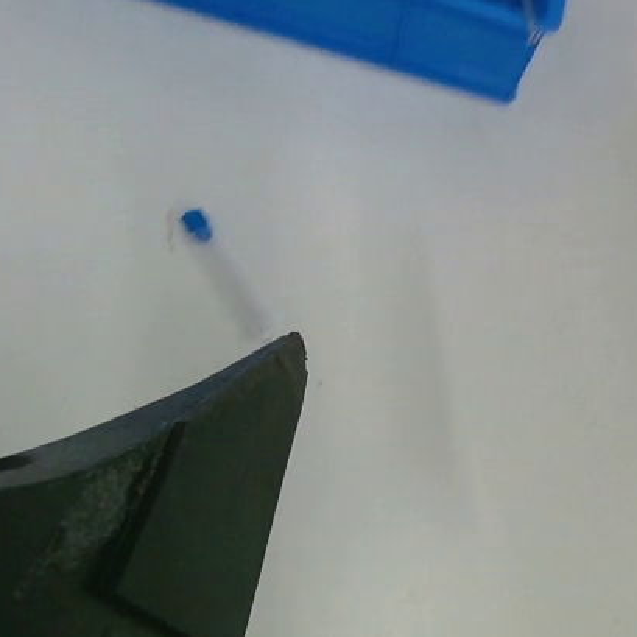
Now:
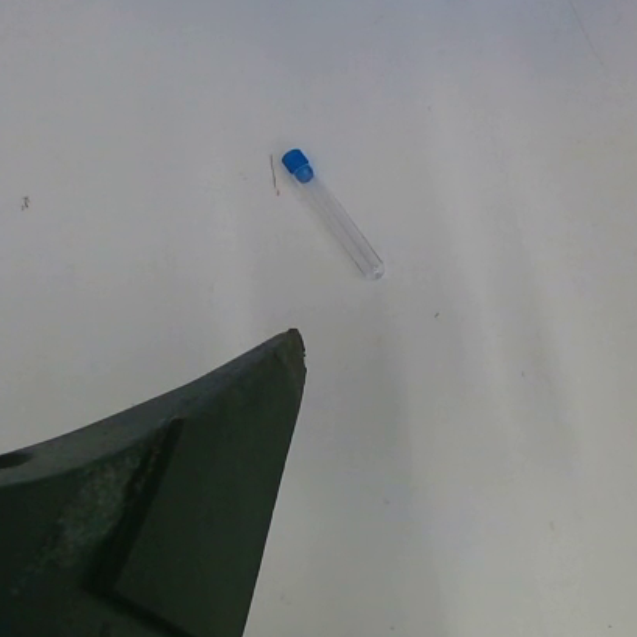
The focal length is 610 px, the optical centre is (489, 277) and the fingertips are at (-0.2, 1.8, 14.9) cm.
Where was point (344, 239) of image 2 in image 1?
[238, 300]
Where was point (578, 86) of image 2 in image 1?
[471, 185]
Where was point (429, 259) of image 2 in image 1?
[321, 325]
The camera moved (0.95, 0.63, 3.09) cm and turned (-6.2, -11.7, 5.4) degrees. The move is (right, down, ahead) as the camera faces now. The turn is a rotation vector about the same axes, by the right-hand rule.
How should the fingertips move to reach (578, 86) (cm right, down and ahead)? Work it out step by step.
Same point in image 1: (471, 185)
Lens distortion: small, but the point shifts too little to triangulate reliably
Depth by eye ~ 36.4 cm
Right of the camera = (x - centre x) * depth / focal length = (578 - 489) * 36.4 / 610 = 5.3 cm
Down from the camera = (y - centre y) * depth / focal length = (86 - 277) * 36.4 / 610 = -11.4 cm
Offset = (right, down, depth) - fingertips = (5.3, -11.4, 36.4) - (-0.2, 1.8, 14.9) = (5.5, -13.2, 21.5) cm
Between the fingers? no
